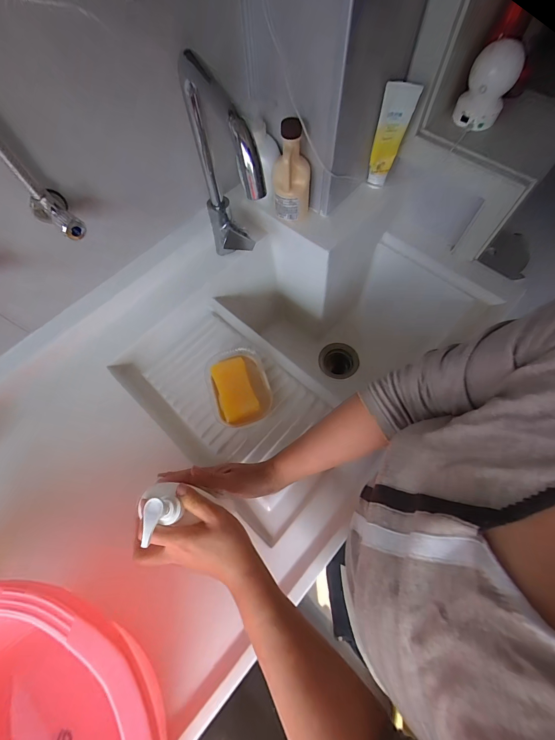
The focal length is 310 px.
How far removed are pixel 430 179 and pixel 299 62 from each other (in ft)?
1.142

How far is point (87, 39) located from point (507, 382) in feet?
2.528

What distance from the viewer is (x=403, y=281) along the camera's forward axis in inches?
29.66

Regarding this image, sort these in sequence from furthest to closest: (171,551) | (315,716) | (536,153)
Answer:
(536,153)
(171,551)
(315,716)

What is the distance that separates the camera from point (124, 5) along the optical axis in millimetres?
417

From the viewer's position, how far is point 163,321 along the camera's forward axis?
2.112ft

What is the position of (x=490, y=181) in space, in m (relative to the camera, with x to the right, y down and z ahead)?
(0.405, -0.359, 0.585)

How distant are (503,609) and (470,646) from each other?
30mm

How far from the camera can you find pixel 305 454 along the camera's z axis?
40.9 cm

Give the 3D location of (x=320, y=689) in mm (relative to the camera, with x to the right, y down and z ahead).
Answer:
(37, 282, 270)

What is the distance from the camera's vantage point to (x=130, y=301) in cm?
60.6

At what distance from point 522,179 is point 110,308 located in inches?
31.02

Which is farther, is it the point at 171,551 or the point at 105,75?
the point at 105,75

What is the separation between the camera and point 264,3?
376 millimetres

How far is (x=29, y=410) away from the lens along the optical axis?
0.583 metres

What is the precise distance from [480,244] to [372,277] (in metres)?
0.231

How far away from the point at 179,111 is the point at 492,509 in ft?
2.470

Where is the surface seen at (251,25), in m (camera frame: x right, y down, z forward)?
(-0.037, -0.484, 0.432)

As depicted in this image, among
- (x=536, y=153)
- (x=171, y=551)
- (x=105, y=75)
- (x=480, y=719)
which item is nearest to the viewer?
(x=480, y=719)

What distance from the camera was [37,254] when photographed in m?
0.496

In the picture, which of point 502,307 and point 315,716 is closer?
point 315,716

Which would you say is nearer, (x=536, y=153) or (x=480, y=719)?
(x=480, y=719)

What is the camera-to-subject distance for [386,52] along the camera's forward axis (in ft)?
1.531
